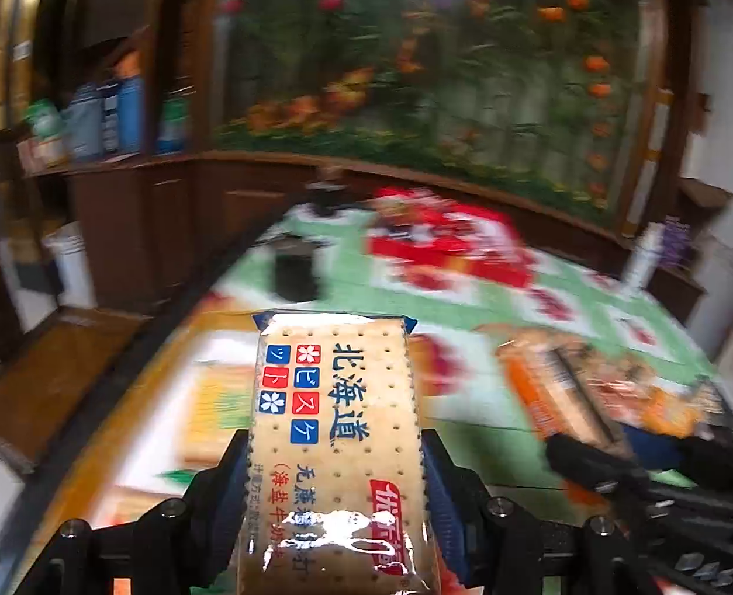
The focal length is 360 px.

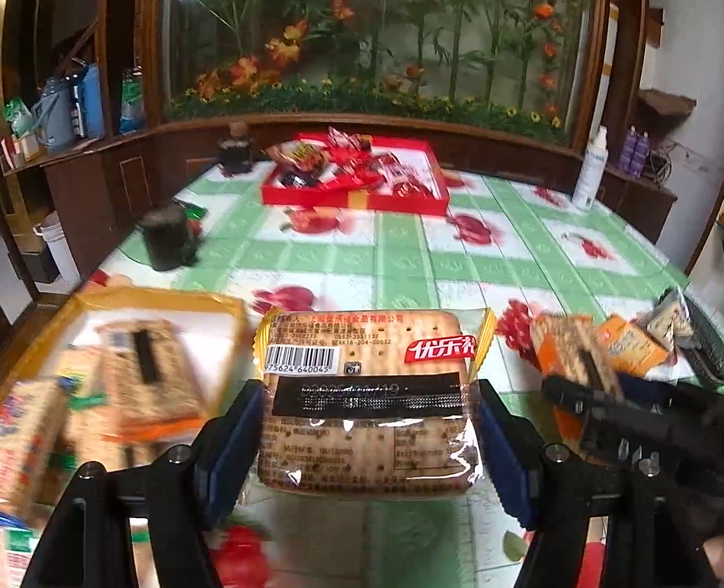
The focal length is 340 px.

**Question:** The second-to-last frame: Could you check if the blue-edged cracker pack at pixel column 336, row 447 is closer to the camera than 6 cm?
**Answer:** no

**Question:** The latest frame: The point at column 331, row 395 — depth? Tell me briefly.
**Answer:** About 10.4 cm.

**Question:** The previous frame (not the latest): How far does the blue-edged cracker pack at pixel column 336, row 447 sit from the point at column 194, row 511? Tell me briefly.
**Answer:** About 4.8 cm apart.

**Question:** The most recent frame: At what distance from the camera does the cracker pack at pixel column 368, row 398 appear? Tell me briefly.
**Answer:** About 10.2 cm.

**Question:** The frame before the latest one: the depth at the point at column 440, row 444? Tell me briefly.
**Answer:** Roughly 10.4 cm.

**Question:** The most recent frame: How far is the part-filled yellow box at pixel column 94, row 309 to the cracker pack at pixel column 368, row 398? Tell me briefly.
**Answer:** Just about 28.8 cm.

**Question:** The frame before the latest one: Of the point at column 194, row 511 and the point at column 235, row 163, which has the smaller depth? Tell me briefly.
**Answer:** It looks like the point at column 194, row 511 is nearer.

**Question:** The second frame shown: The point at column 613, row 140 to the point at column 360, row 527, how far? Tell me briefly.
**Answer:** 171.8 cm or so.

